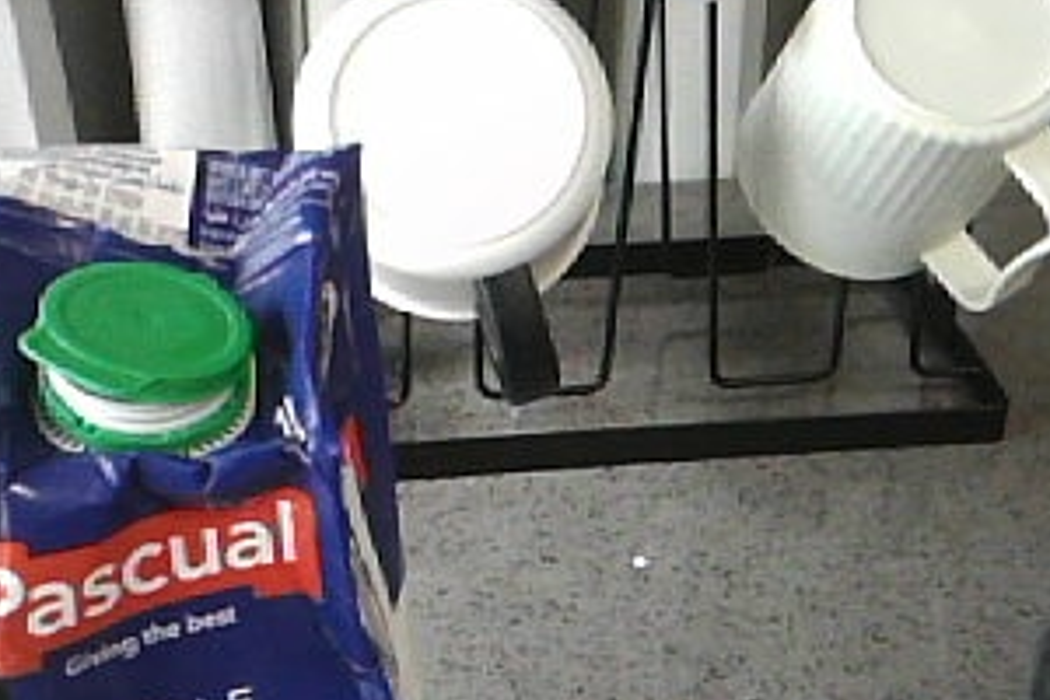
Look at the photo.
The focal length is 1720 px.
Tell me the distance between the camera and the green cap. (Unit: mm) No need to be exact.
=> 244 mm
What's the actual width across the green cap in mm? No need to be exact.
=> 31 mm
